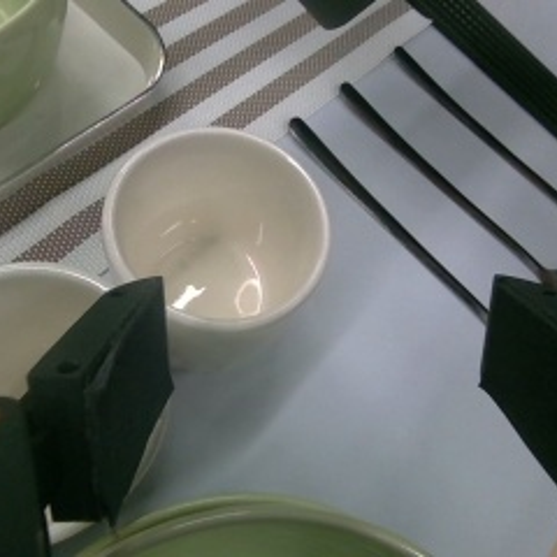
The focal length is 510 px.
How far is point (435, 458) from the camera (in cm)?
19.6
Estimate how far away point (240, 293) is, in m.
0.196
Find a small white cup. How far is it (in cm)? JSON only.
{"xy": [216, 233], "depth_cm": 19.7}
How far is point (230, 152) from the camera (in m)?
0.153
